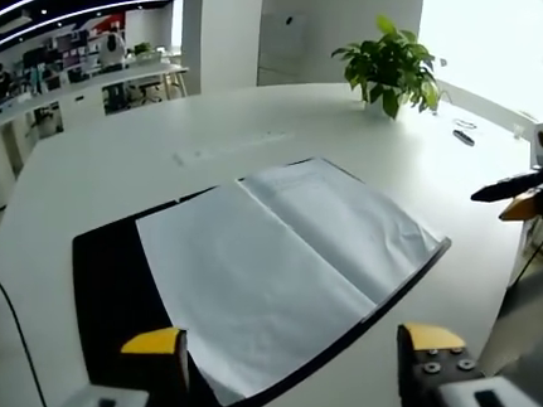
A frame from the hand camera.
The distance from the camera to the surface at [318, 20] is eight feet.
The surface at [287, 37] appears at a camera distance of ten feet.
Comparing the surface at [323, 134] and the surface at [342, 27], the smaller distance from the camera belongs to the surface at [323, 134].
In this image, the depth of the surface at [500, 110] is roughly five feet.
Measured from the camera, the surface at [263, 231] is one foot away.
